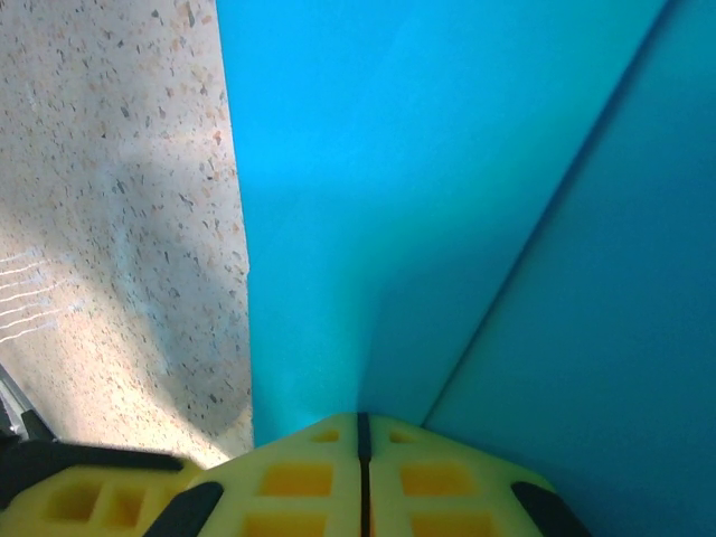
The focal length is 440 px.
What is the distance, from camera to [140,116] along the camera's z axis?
0.12 m

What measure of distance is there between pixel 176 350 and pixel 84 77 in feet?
0.30

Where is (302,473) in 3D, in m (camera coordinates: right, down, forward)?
(-0.009, 0.032, 0.069)

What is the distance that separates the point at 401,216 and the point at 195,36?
2.41 inches

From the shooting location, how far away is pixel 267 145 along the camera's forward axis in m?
0.09

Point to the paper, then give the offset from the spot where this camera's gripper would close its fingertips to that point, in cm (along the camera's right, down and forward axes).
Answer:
(425, 168), offset (0.9, -5.0, -2.7)

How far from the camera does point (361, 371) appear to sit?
8.8 cm

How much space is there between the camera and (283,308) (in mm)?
99

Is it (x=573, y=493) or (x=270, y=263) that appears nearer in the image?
(x=573, y=493)

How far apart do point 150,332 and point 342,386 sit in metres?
0.10

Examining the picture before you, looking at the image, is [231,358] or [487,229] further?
[231,358]

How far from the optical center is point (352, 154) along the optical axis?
2.89 inches

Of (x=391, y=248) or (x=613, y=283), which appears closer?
(x=613, y=283)

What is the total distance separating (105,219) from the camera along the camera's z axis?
0.16 metres

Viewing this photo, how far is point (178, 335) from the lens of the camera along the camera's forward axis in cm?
14.5

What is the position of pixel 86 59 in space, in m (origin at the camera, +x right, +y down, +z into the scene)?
(-0.080, -0.063, 0.127)

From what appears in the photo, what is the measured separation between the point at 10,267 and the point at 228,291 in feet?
0.92

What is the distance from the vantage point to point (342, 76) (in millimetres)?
70
